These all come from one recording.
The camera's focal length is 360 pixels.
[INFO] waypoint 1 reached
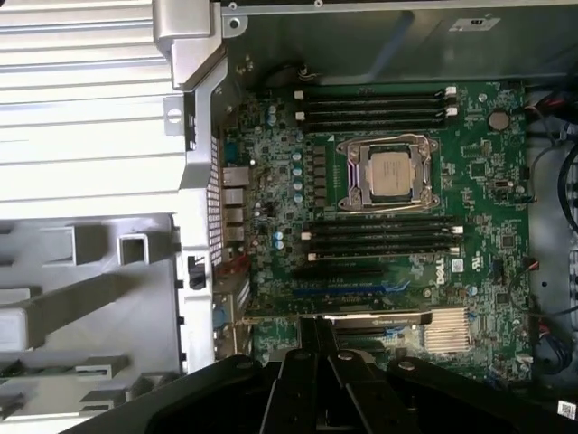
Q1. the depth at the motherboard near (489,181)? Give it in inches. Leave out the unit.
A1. 14.0

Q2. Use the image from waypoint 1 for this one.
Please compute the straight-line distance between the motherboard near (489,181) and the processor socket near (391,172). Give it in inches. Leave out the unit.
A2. 4.0

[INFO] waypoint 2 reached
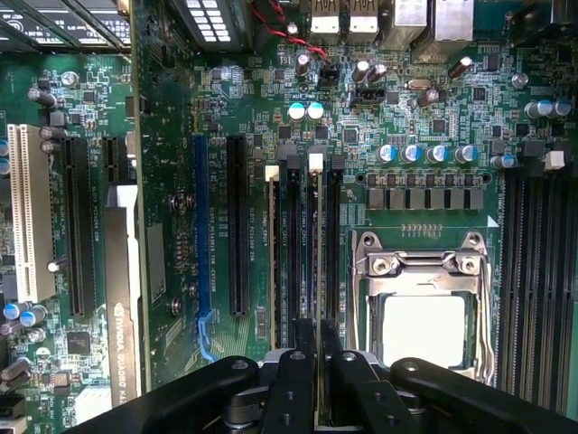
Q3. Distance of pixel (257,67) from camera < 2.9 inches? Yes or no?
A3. No.

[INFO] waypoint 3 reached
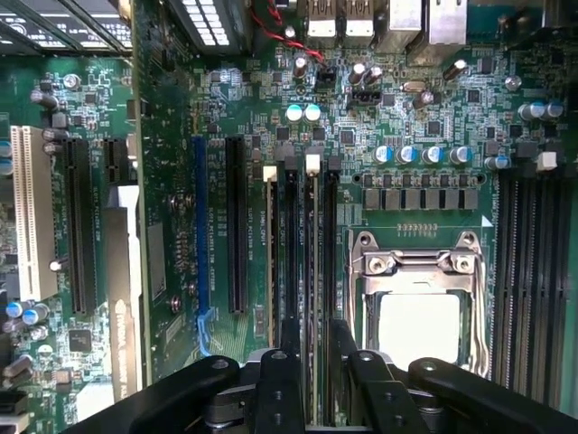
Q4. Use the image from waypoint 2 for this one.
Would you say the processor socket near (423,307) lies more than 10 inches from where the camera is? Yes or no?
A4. No.

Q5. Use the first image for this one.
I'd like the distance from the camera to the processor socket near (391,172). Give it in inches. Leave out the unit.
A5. 13.8

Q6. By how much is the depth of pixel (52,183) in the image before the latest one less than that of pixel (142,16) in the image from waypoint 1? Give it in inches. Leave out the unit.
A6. 7.6

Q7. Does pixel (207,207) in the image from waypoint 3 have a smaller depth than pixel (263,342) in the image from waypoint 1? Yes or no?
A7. Yes.

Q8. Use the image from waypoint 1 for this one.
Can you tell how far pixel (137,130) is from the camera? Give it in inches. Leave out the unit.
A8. 14.8

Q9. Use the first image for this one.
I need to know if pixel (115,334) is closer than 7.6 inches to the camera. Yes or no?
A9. No.

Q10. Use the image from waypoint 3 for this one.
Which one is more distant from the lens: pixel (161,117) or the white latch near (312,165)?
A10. white latch near (312,165)

